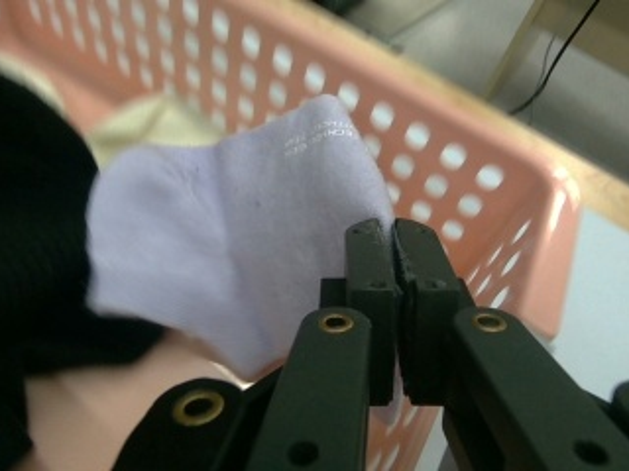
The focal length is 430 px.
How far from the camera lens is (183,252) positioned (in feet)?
0.510

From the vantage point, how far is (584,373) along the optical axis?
0.186 m

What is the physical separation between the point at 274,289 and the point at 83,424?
8.0 cm

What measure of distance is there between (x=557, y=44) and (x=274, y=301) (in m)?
1.353

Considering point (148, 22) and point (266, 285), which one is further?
point (148, 22)

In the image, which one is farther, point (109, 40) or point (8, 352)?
point (109, 40)

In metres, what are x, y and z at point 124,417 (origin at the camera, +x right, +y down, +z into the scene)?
(-0.065, 0.063, 0.154)

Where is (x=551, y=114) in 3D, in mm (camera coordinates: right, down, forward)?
(924, -472, 1585)

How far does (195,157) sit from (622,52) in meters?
1.343

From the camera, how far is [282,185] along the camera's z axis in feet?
0.448

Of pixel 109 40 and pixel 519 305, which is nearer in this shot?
pixel 519 305

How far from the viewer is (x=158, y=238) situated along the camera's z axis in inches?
6.16

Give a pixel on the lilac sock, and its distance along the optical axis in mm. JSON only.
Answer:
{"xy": [232, 244], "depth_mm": 153}

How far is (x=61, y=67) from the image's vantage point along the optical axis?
24.5 centimetres

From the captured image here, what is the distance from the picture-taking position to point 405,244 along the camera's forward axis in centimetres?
9.3

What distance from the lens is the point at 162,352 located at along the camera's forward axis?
0.167m

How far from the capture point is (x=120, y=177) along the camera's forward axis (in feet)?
0.520

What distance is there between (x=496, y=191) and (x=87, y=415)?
0.535 feet
